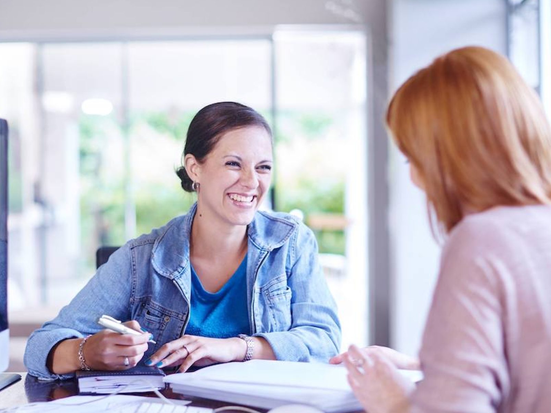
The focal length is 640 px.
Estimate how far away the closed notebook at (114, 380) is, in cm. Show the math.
Opposite edges: (75, 380), (164, 376)
Actual span ≈ 16.5 cm
Span in pixels = √((164 - 75)² + (380 - 376)²) = 89 px
Distance = focal length × actual span / span in pixels = 640 × 16.5 / 89 = 118.7 cm
